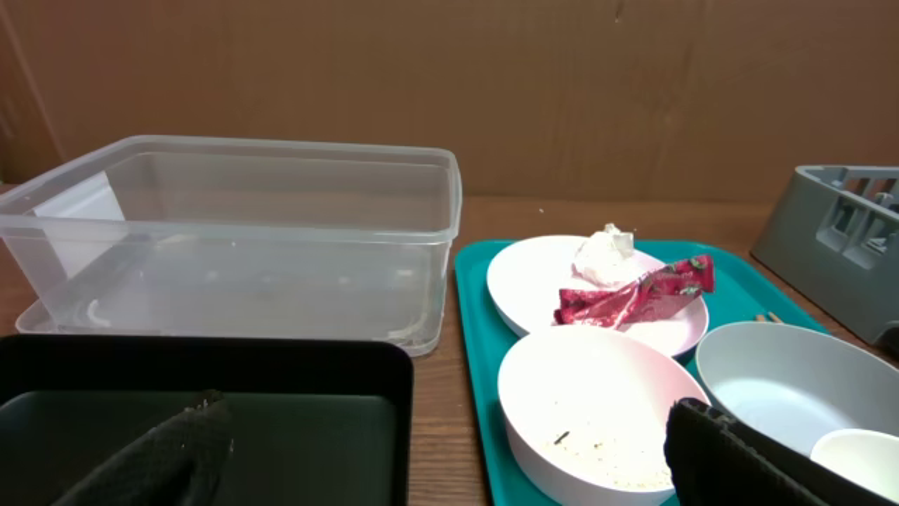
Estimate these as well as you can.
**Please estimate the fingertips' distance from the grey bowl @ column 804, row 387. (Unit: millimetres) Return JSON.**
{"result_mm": 332}

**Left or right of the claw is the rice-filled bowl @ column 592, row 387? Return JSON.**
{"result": "right"}

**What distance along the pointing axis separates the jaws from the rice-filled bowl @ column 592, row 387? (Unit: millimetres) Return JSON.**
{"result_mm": 164}

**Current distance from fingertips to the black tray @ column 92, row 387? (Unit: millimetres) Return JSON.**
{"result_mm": 314}

